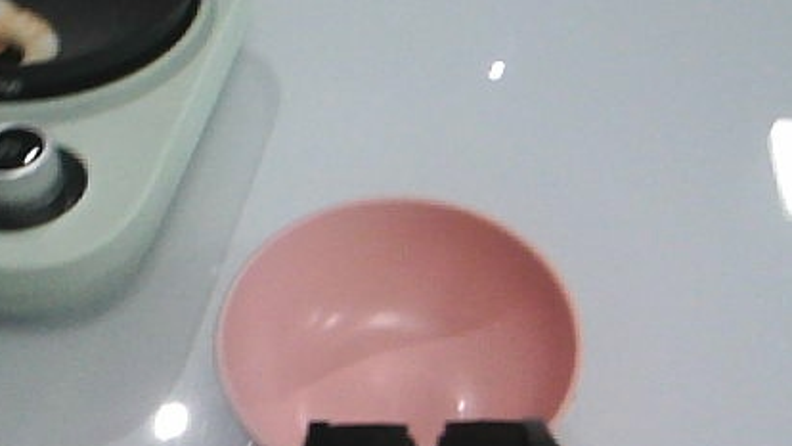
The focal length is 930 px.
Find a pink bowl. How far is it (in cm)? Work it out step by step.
Location: (408, 312)
Edge pixels: (219, 331), (576, 336)
Size in pixels = sqrt((576 - 219)^2 + (336 - 331)^2) = 357 px
True size: about 13.6 cm
Distance = focal length * true size / size in pixels = 930 * 13.6 / 357 = 35.4 cm
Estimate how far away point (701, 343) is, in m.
0.418
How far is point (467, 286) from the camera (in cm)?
38.8
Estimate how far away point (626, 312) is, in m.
0.429
